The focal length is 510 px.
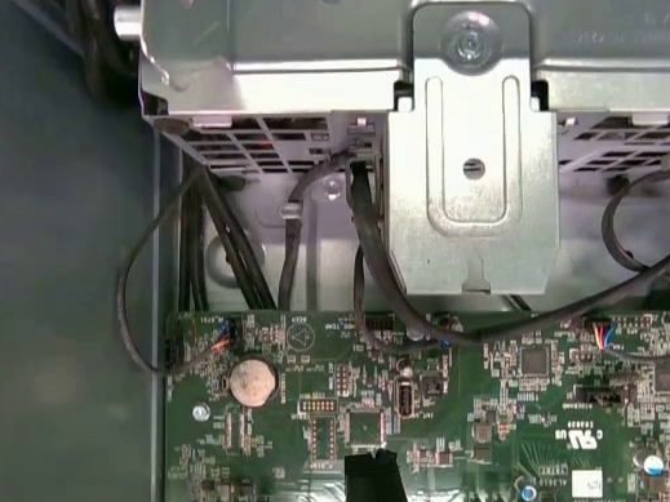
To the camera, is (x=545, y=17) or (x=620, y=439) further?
(x=620, y=439)

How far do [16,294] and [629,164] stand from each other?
9.00 inches

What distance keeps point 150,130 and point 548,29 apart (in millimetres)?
157

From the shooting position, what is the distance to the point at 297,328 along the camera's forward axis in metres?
0.226

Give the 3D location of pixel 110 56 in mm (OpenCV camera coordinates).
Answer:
(-66, -57, 152)

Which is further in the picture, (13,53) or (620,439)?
(620,439)

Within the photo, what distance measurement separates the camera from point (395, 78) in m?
0.150

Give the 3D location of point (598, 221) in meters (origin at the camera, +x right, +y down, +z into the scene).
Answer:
(0.123, -0.014, 0.237)

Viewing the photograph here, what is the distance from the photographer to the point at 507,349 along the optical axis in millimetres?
222

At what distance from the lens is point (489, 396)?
22.1 centimetres

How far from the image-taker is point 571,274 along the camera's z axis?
23.6cm

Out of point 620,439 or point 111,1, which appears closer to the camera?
point 111,1

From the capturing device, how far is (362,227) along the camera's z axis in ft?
0.512

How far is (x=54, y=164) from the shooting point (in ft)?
0.503

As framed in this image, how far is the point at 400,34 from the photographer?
149 millimetres

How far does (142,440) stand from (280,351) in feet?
0.220

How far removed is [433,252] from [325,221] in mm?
103
